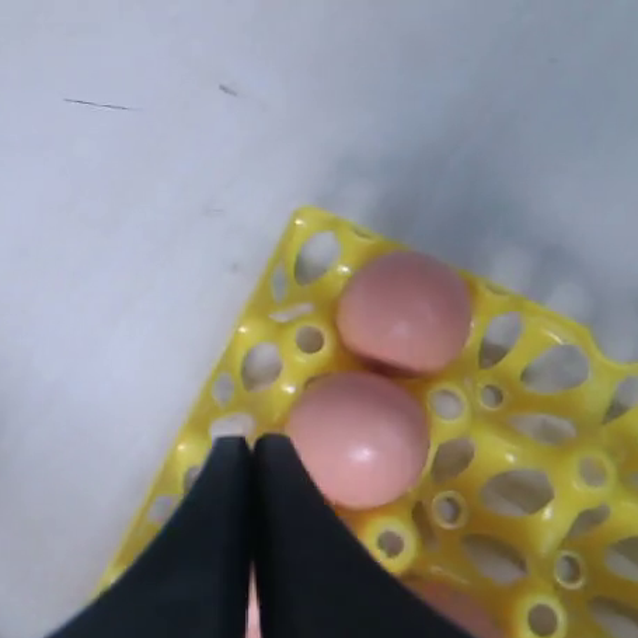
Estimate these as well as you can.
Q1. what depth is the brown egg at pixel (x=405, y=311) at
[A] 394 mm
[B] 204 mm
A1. B

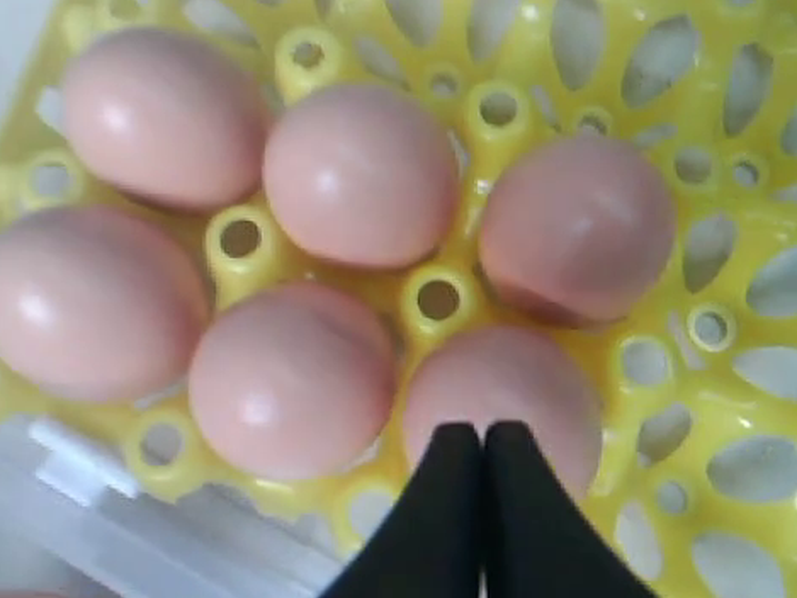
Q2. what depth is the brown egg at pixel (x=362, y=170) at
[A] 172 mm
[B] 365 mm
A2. A

